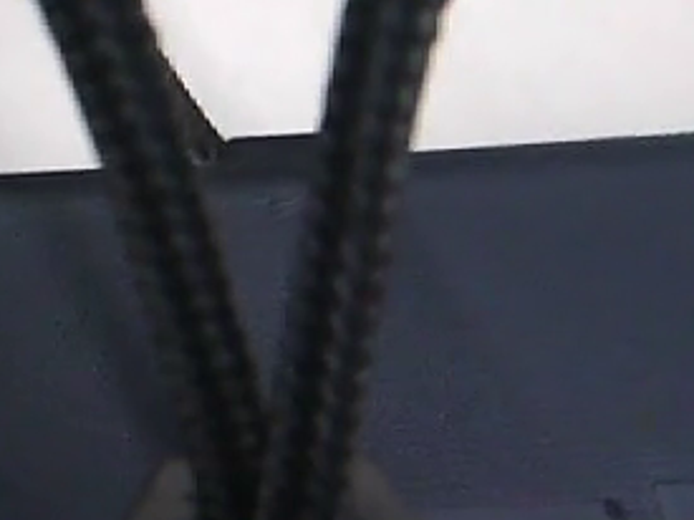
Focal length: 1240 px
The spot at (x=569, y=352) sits 17.1 cm from the camera.
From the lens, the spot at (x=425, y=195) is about 17.6 cm away.
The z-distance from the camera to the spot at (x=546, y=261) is 17.5 cm.
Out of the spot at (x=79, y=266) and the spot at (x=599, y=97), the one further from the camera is the spot at (x=599, y=97).
